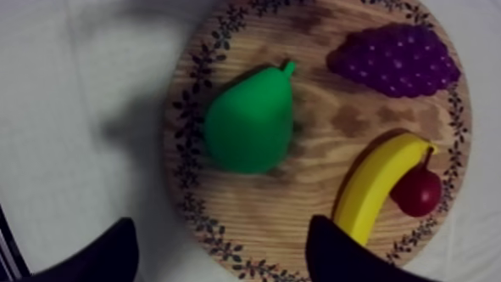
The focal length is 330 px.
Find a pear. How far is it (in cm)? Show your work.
Location: (251, 119)
Endpoints: (205, 114), (292, 117)
Apparent span = √((292 − 205)² + (117 − 114)²) = 87 px
True span ≈ 6.0 cm
Distance = focal length × true span ÷ apparent span = 330 × 6.0 ÷ 87 = 22.8 cm
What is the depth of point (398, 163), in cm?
25.2
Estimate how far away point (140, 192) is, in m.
0.266
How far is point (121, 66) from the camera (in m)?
0.245
